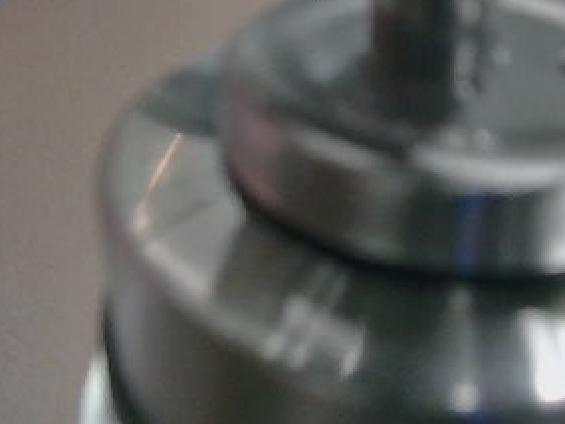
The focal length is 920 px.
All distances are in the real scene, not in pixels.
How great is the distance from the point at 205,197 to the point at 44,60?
0.643 ft

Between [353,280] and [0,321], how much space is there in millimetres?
170

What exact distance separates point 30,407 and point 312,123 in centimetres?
17.5

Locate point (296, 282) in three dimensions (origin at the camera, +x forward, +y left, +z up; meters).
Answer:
(0.149, -0.002, -0.011)

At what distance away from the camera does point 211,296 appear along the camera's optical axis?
5.79 inches

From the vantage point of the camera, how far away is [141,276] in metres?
0.156

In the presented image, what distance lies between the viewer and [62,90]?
0.343 meters

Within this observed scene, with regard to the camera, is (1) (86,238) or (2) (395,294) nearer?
(2) (395,294)

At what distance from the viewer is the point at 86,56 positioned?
1.184 feet

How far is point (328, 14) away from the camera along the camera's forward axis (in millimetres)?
181

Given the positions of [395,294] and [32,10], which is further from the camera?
[32,10]

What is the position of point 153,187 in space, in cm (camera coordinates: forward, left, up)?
(17.2, 2.4, 0.5)

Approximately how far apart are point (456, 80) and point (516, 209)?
1.07 inches

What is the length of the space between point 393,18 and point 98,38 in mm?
242

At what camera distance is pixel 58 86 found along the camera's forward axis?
0.342 meters

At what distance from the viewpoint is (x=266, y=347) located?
139 mm

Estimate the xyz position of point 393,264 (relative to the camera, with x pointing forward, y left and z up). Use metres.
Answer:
(0.150, -0.018, -0.009)

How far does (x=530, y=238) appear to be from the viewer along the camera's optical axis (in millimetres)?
148

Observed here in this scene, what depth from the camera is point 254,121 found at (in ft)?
0.519

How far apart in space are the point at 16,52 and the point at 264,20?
0.558 ft
